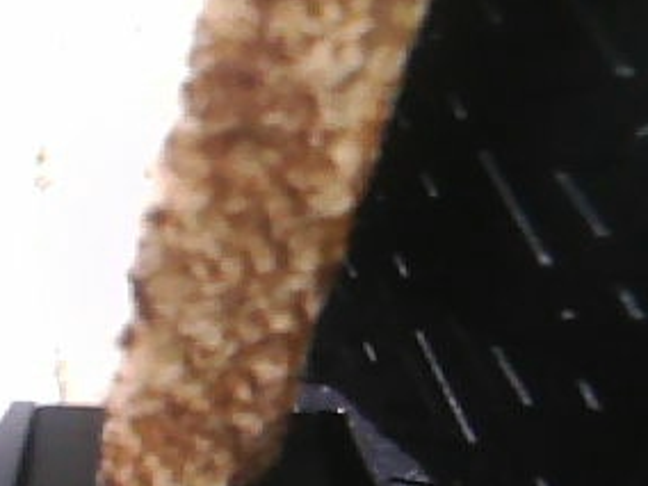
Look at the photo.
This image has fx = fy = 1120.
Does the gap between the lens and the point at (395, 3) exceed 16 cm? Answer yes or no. no
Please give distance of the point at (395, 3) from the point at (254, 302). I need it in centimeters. That's roughly 2.5 cm.
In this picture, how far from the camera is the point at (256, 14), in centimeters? About 7.9 cm.
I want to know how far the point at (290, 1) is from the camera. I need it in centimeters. Around 7.8 cm.
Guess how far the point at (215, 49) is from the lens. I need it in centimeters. Approximately 7.9 cm.
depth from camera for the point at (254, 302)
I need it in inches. Looks like 3.4 in.
